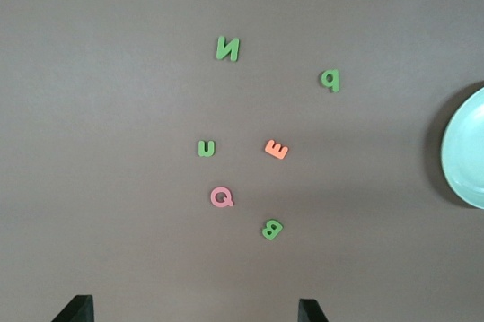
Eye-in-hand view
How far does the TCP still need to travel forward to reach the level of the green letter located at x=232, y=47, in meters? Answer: 0.355
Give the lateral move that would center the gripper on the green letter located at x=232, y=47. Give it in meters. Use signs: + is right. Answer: +0.029
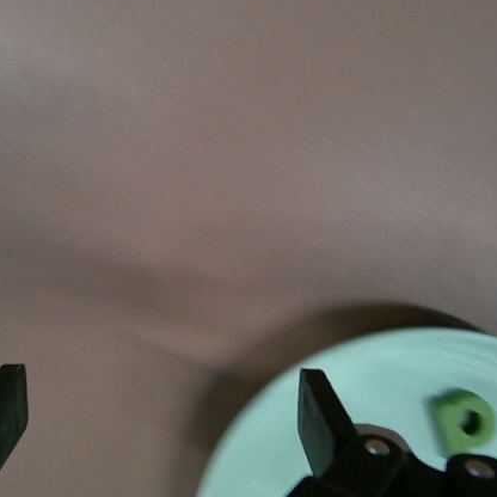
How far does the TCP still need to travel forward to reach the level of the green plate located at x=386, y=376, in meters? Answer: 0.044
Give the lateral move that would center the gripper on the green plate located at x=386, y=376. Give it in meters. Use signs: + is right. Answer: +0.099
